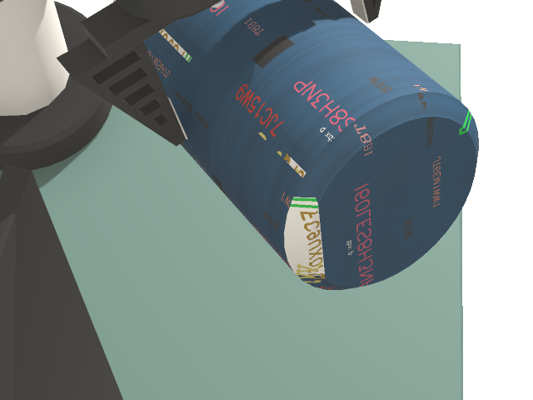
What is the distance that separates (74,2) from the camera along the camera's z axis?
6.655ft

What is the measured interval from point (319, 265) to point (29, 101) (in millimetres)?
471

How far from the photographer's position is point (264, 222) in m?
0.39

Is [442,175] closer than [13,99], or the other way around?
[442,175]

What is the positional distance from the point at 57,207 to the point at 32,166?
0.04 meters

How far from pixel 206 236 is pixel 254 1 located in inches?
16.29

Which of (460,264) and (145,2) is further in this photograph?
(460,264)

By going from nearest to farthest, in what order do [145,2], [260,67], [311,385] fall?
[145,2]
[260,67]
[311,385]

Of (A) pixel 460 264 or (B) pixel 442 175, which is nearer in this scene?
(B) pixel 442 175

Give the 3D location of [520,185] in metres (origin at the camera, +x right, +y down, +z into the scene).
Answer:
(0.418, -0.024, 1.857)

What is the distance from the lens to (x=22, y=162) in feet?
2.71

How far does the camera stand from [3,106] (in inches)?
31.90

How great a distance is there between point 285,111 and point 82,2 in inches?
67.48

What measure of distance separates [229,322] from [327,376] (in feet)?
0.26

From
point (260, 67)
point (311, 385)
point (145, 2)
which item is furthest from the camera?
point (311, 385)

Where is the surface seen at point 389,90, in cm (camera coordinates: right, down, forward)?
(4.1, -3.6, 37.2)

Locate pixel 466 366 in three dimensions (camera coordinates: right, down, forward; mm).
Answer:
(305, 253, 1717)

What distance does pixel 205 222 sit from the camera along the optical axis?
821 mm

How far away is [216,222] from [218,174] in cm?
41.0

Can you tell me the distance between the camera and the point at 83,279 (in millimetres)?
801

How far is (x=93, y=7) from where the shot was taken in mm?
2023

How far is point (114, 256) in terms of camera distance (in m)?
0.81

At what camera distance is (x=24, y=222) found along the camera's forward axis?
0.33 m
